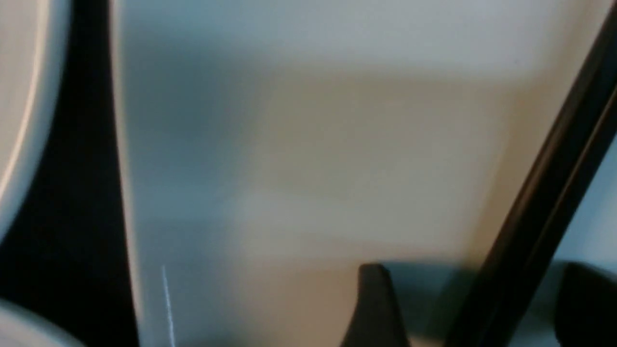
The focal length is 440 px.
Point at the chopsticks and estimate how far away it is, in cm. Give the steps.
Position in the image: (544, 212)
Endpoints: (529, 173), (581, 199)
Apparent size = √((581 − 529)² + (199 − 173)²) = 58 px
Actual size ≈ 1.3 cm
Distance = focal length × actual size / apparent size = 440 × 1.3 / 58 = 9.9 cm
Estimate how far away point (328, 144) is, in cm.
10.9
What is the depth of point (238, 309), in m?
0.124
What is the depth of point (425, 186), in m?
0.112
